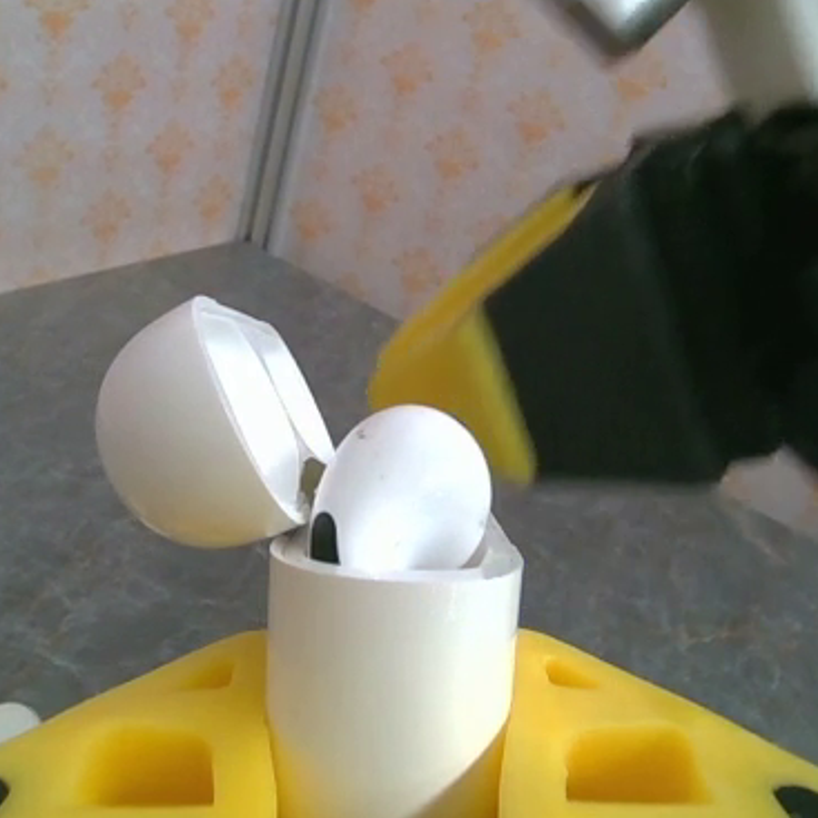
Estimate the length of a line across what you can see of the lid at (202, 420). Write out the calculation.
Real span ~ 1.9 cm
Opposite edges: (154, 323), (262, 539)
Span in the image = sqrt((262 - 154)**2 + (539 - 323)**2) = 241 px
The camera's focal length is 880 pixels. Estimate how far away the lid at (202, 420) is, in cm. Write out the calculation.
Depth = focal length * real span / span in the image = 880 * 1.9 / 241 = 6.9 cm
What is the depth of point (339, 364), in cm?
74.9
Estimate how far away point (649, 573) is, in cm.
59.9
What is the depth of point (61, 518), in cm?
50.1
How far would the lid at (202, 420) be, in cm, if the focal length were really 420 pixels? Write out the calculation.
Depth = focal length * real span / span in the image = 420 * 1.9 / 241 = 3.3 cm
